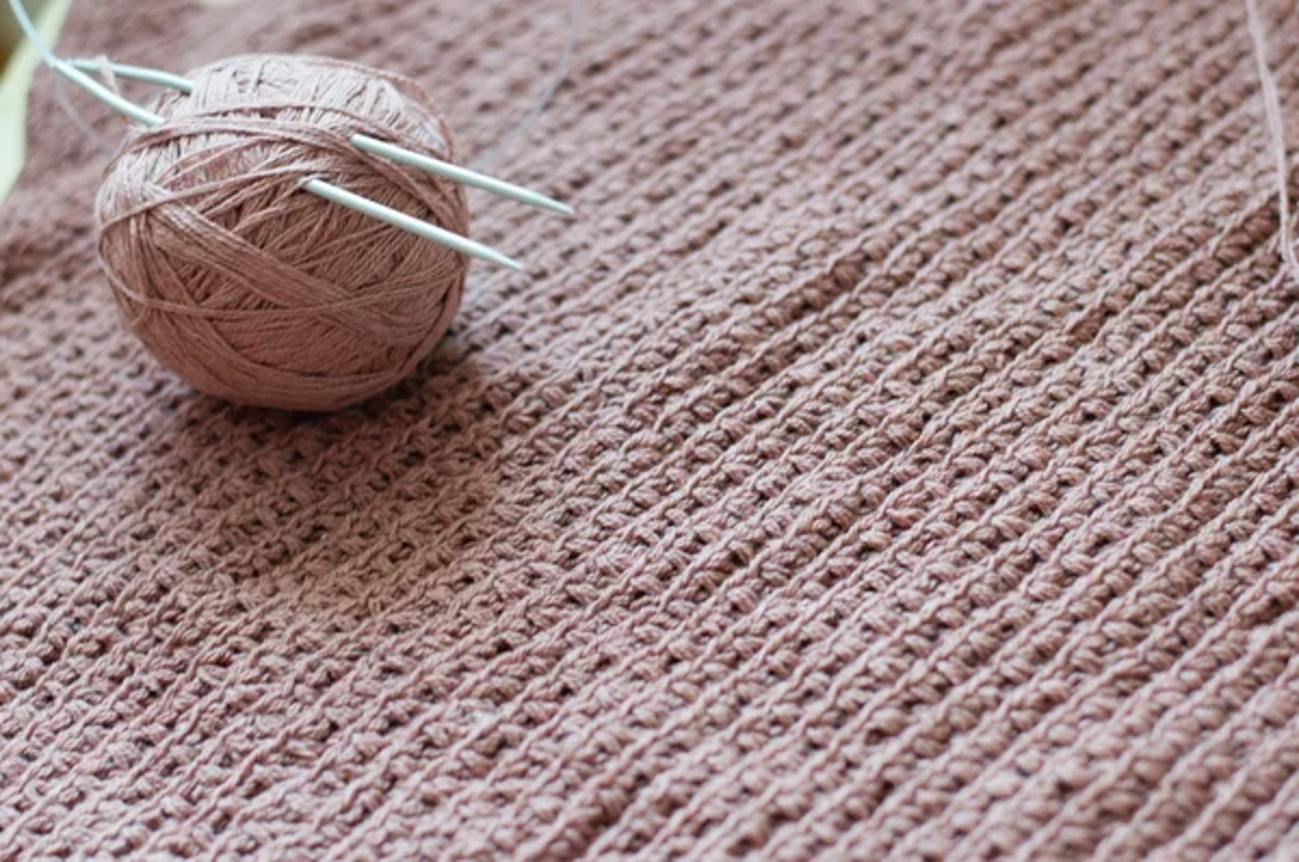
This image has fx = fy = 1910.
- What is the depth separation between the ball of yarn at (278,239) and the surface at (117,377), the farther of the two? I need it in centimeters. Just the number.
= 6.8
- Tell me the distance from the viewpoint to the knitting needle at (364,146). I need it in centimeters. Just the number.
= 45.0
- i need the depth for the surface at (258,594)
I need it in centimeters. Just the number.
= 47.1
- What's the distance to the surface at (1215,31) from the camera position? I need it in centimeters. Just the number.
= 53.6
- What distance is the surface at (243,425) from the camera at? I need it in centimeters. Just the number.
= 49.7
